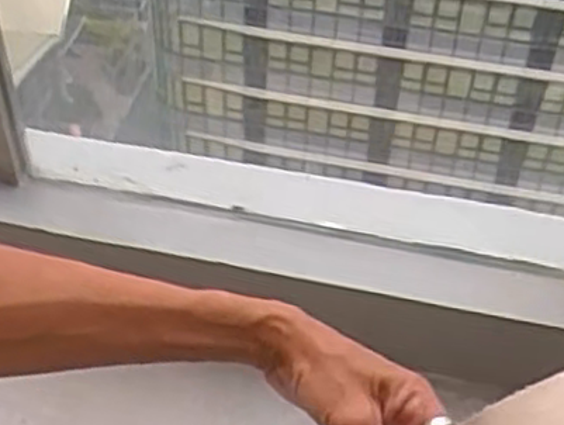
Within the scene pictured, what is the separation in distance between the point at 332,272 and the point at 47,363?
49.3 centimetres

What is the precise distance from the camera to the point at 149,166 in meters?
1.030

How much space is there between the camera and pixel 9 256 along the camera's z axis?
49.3 cm

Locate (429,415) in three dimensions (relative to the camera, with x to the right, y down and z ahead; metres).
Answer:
(0.085, 0.117, 0.516)

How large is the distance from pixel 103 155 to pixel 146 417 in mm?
308

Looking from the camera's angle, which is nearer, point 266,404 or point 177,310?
point 177,310

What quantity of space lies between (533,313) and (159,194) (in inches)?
16.73

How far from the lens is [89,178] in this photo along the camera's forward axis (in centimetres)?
104.3

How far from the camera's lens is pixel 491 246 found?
990 millimetres

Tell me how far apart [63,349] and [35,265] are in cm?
5.0

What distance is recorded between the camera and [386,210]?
1.032 meters

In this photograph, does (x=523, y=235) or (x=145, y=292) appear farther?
(x=523, y=235)

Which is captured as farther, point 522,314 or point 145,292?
point 522,314

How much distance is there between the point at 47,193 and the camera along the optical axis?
1.045 m

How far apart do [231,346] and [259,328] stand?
0.79 inches

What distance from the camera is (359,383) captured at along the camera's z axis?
1.676ft

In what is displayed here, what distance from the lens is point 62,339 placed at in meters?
0.501

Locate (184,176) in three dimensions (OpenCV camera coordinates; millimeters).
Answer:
(-108, -39, 1015)

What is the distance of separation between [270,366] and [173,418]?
0.454m

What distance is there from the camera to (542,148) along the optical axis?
0.552 meters

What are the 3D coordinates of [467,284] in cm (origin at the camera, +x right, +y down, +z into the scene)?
(19.4, 7.7, 95.6)
